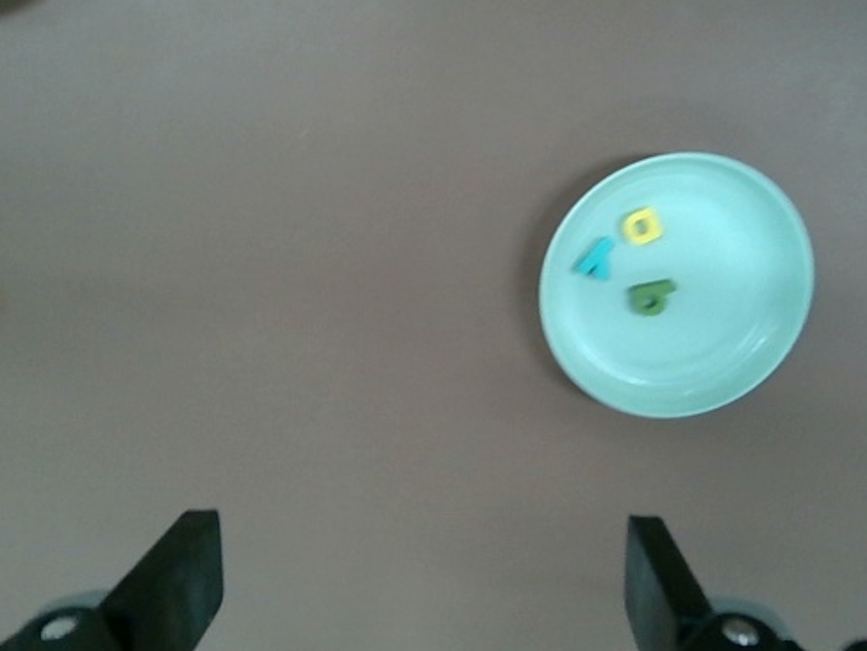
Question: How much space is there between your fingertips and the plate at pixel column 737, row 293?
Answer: Distance is 420 mm.

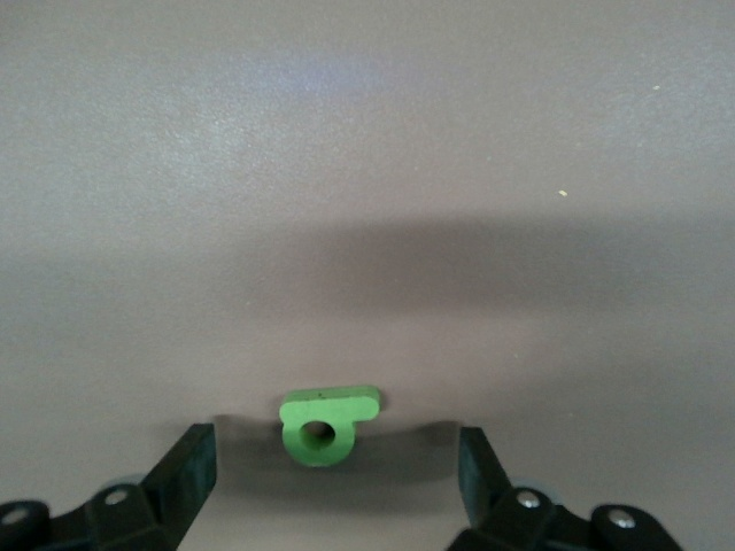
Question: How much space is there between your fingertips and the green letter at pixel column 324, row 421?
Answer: Distance is 16 mm.

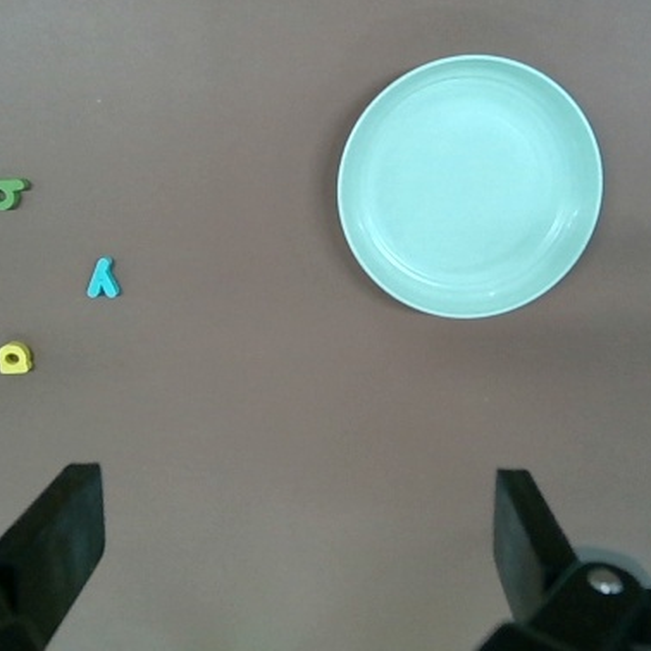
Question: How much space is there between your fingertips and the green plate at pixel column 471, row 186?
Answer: Distance is 386 mm.

